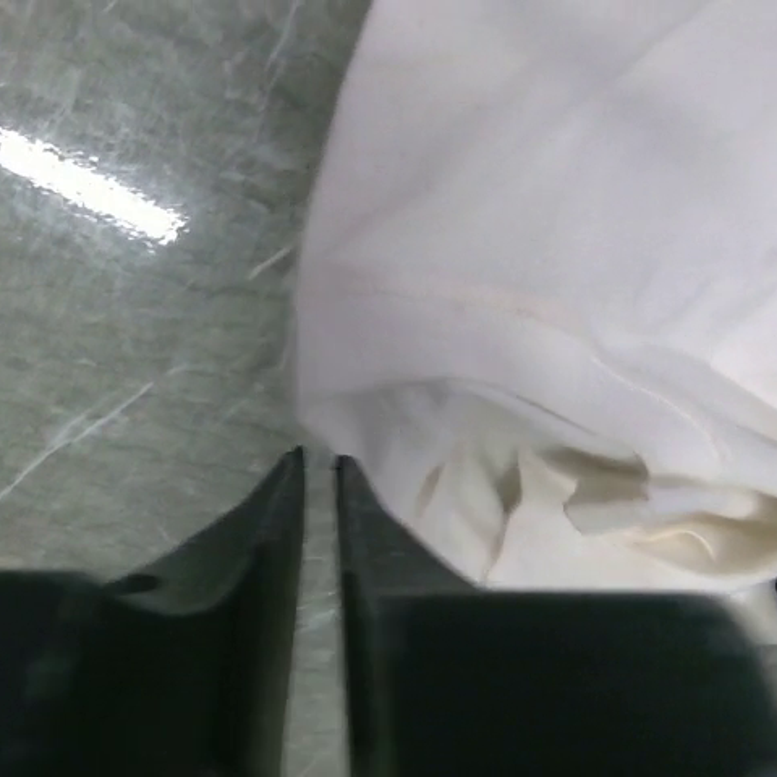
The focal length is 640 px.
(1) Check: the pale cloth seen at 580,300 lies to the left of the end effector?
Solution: No.
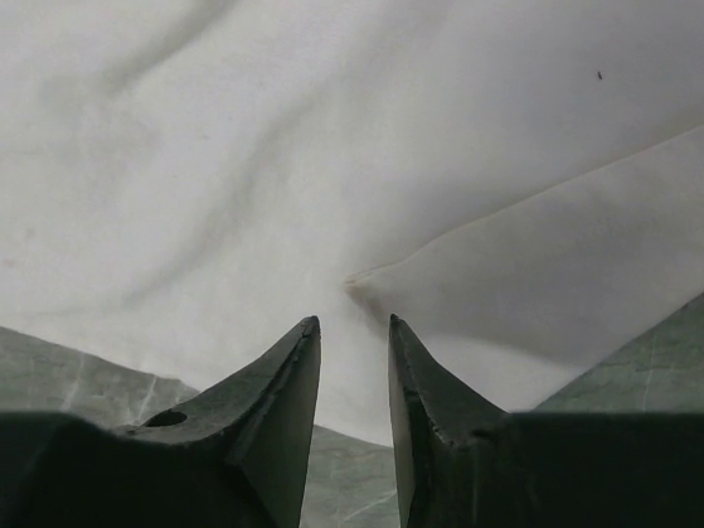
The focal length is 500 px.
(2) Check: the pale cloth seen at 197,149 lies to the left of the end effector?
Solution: Yes.
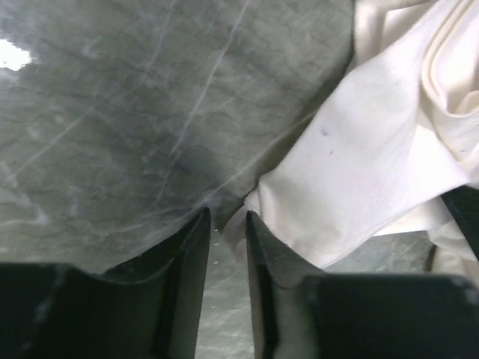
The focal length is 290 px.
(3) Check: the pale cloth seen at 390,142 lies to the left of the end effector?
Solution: No.
